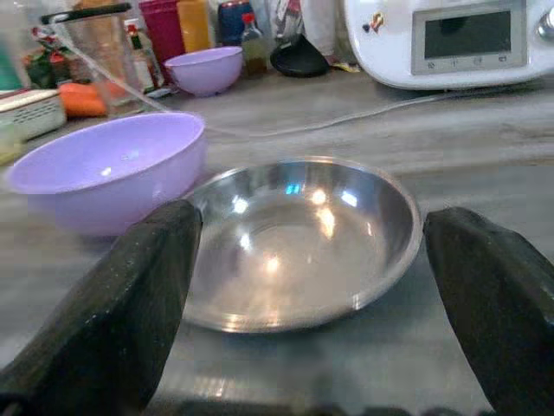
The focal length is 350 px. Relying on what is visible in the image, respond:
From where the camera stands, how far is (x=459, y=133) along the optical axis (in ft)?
1.058

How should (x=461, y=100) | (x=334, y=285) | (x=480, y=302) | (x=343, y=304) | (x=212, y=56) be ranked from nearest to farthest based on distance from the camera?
(x=480, y=302)
(x=343, y=304)
(x=334, y=285)
(x=461, y=100)
(x=212, y=56)

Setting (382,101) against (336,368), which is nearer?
(336,368)

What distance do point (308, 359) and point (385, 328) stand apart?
0.121 ft

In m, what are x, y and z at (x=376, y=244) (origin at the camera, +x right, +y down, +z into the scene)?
(0.055, 0.024, 0.192)

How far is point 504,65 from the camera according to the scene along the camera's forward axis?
0.381 metres

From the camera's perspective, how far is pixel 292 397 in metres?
0.137

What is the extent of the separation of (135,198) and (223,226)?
0.057m

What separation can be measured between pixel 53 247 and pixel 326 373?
0.218m

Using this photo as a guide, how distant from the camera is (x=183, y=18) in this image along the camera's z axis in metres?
0.660

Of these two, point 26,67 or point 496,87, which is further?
point 26,67

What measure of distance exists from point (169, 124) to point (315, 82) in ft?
1.089

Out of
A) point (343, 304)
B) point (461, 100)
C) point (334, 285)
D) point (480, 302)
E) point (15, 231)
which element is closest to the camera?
point (480, 302)

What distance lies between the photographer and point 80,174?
28.6 centimetres

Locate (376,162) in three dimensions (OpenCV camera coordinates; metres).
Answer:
(0.085, -0.033, 0.299)

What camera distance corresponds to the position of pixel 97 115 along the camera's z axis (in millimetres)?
577

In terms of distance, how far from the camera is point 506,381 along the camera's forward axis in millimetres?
67

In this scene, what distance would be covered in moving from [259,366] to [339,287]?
56 millimetres

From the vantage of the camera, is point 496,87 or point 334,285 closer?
point 334,285

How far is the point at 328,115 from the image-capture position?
1.376 feet

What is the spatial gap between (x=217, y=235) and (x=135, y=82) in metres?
0.432

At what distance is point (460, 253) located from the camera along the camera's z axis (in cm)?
8.2

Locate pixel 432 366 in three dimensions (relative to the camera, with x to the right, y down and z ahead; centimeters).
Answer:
(6.2, 6.5, 13.8)
